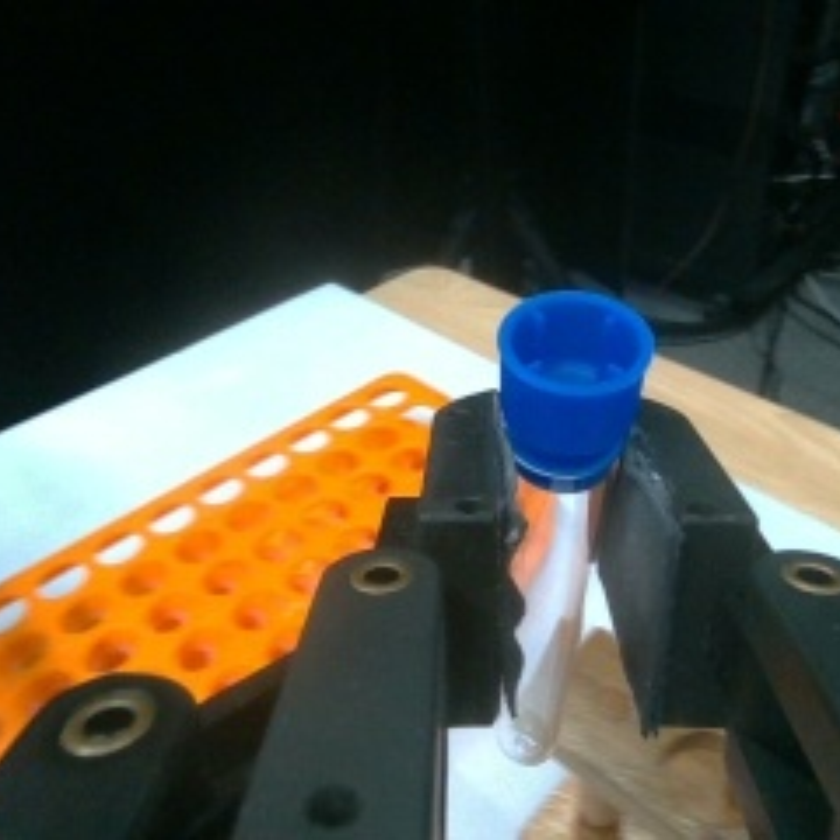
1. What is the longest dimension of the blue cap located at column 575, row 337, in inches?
0.8 in
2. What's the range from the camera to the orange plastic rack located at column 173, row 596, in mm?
274 mm
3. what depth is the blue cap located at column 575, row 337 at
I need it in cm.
8.5 cm
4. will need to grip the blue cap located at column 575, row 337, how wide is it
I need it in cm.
1.4 cm
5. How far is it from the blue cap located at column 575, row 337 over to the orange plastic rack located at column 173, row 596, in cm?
23.6 cm
